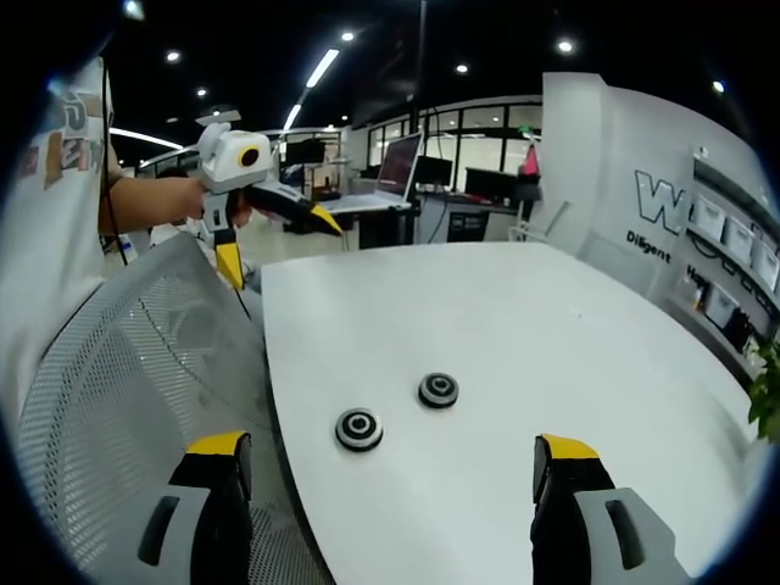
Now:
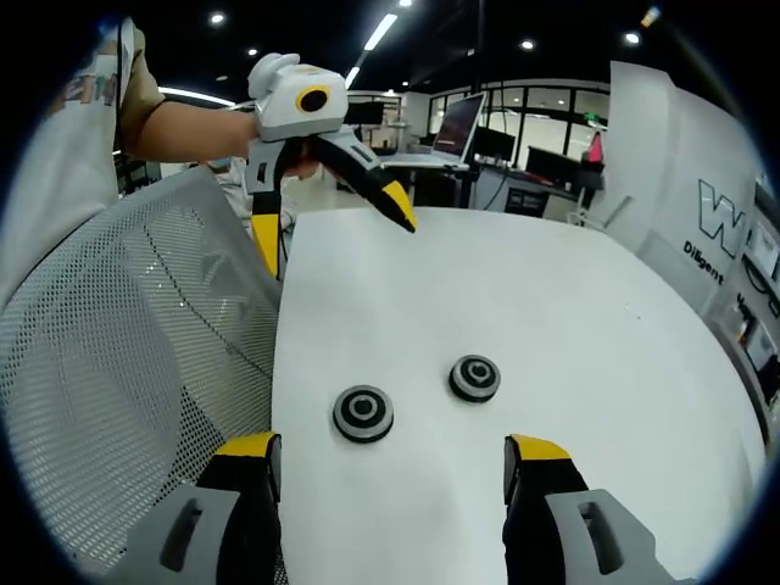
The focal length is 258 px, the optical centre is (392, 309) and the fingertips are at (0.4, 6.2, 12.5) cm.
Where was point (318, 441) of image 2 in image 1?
[325, 453]
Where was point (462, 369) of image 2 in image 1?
[427, 385]
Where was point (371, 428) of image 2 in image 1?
[367, 438]
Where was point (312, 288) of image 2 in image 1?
[290, 330]
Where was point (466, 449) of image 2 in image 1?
[442, 444]
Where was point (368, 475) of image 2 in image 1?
[371, 475]
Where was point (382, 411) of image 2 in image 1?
[373, 425]
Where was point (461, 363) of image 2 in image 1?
[426, 380]
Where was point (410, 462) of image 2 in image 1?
[400, 464]
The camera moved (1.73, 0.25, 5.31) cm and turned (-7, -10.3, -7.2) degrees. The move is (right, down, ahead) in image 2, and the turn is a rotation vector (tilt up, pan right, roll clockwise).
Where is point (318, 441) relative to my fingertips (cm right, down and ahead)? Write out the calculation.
Match in image 1: (325, 453)
Lens distortion: too large to triangulate
Estimated depth: about 16.2 cm
Right of the camera: about -5.3 cm
Down from the camera: about 9.4 cm
From the fingertips = (right, down, depth) - fingertips = (-5.3, 9.4, 16.2) - (0.4, 6.2, 12.5) = (-5.7, 3.2, 3.7) cm
Between the fingers? no
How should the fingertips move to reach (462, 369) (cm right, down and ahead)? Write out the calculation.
Match in image 1: (427, 385)
Lens distortion: small
Corrected for the turn = (427, 385) rotated by (7, 10.3, 7.2) degrees = (466, 361)
Disparity in y = 361 - 369 = -8 px, too small to triangulate
Estimated depth: about 20.1 cm
Right of the camera: about 5.7 cm
Down from the camera: about 4.9 cm
From the fingertips = (right, down, depth) - fingertips = (5.7, 4.9, 20.1) - (0.4, 6.2, 12.5) = (5.3, -1.3, 7.6) cm
Between the fingers? no
